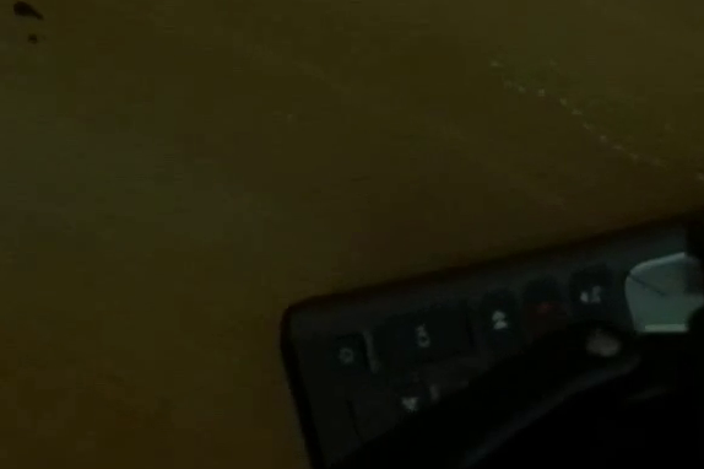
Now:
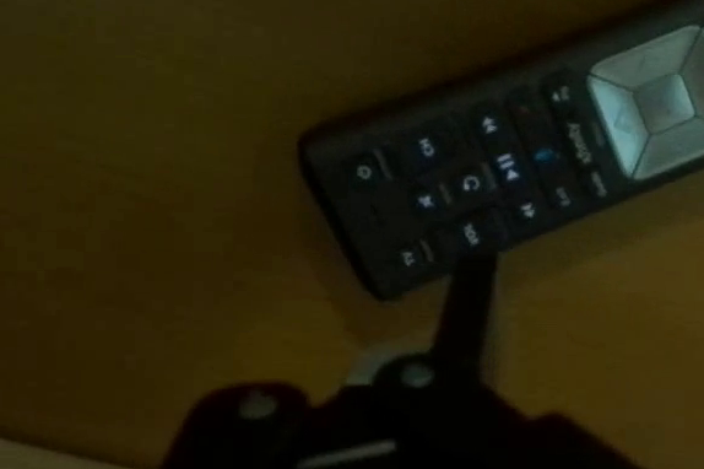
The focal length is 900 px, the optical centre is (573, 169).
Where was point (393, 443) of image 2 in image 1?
on the gripper
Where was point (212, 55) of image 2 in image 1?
[234, 215]
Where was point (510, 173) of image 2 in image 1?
hidden
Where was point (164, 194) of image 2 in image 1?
[153, 364]
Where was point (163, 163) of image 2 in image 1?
[159, 328]
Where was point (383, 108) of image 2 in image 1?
[390, 293]
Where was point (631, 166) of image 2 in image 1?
hidden
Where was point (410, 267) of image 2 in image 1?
out of view
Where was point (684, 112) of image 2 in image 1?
out of view
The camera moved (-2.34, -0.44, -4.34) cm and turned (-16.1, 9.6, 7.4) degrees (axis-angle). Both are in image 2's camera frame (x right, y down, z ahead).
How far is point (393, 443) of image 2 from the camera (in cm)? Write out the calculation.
Same point in image 1: it moves with the camera, so can't triangulate
Estimated depth ≈ 11.0 cm
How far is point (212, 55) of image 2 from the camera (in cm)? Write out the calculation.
Same point in image 1: (234, 215)
Lens distortion: small
With the camera's turn undone = (234, 215) rotated by (16.1, -9.6, -7.4) degrees = (32, 11)
Parallax in x = 32 - 212 = -180 px
Pixels from centre = 32 - 573 = -541 px
Depth = (focal length × move right - pixels from centre × move ahead) / parallax = (900 × (-2.34) - (-541) × (-4.34)) / (-180) = (-2106 - 2347.94) / (-180) = -4453.94 / (-180) = 24.7 cm
